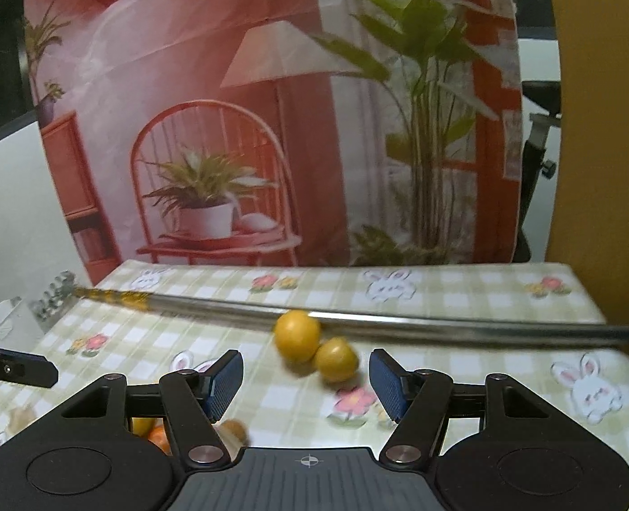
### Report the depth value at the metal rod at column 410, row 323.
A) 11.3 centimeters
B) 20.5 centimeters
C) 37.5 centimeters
C)

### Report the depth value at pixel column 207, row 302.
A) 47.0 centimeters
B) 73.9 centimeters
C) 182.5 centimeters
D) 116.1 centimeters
A)

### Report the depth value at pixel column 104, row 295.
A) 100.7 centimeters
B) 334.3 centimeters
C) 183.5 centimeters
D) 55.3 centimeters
D)

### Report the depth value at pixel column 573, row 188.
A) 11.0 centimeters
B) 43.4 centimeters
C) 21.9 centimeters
B)

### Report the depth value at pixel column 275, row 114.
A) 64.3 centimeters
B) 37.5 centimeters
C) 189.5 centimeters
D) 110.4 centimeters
A)

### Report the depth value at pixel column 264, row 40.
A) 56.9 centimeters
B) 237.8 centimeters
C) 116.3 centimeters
A)

